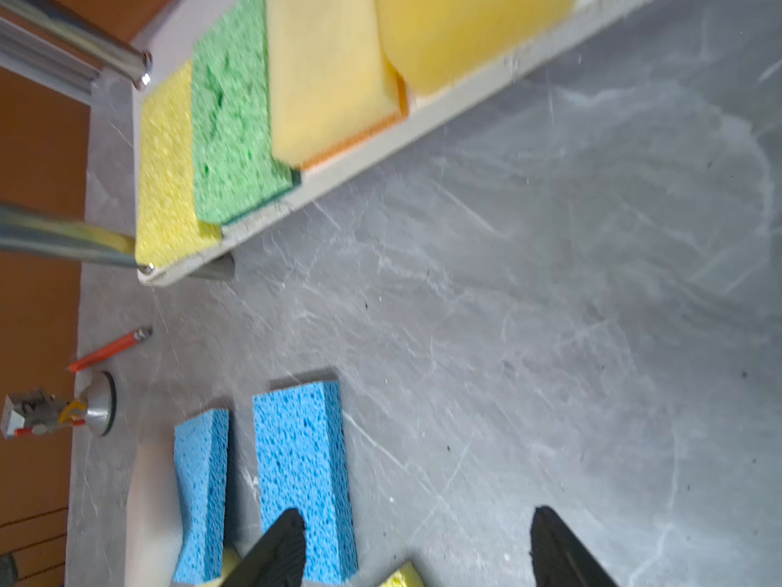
**Question:** If the pale yellow sponge at (172, 235) and the blue sponge at (304, 478) exchange spots in this image, where does the blue sponge at (304, 478) sit relative to the pale yellow sponge at (172, 235), right or left?
**Answer:** Left.

**Question:** To slide the pale yellow sponge at (172, 235) away from the centre of the photo, which side of it should you push on, left or right?
**Answer:** Right.

